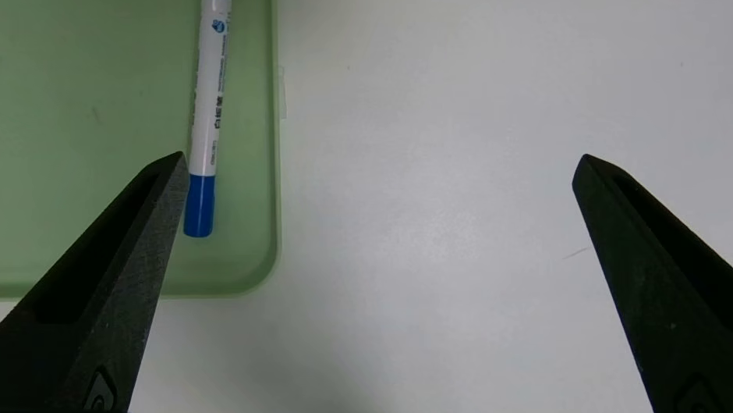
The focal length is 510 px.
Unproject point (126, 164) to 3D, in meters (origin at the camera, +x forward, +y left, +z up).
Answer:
(0.295, 0.145, 0.025)

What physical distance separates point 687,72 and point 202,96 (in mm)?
297

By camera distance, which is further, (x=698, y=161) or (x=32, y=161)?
(x=698, y=161)

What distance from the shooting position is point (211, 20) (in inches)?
10.45

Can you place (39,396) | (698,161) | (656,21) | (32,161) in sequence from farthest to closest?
(698,161) → (656,21) → (32,161) → (39,396)

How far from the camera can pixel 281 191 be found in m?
0.314

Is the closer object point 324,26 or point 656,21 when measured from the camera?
point 324,26

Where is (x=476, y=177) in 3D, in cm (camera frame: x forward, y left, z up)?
(32.6, -6.9, 1.9)

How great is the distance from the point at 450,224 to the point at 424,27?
12.4 cm

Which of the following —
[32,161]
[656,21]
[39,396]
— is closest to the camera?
[39,396]

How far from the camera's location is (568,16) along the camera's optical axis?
0.306 meters

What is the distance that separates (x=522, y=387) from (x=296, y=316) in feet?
0.566

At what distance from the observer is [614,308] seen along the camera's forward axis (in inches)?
14.32

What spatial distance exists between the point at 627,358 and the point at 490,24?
256mm

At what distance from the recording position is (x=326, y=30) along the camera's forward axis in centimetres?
29.1

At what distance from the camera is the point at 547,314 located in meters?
0.359

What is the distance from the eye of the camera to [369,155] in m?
0.314

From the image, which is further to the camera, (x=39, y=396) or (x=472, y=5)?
(x=472, y=5)

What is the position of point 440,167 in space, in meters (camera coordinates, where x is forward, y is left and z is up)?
(0.322, -0.046, 0.025)

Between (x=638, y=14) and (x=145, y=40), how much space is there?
29.3 centimetres

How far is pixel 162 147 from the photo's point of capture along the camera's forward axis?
0.295m

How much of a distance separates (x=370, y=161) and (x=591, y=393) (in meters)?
0.240

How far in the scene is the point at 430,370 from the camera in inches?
14.21
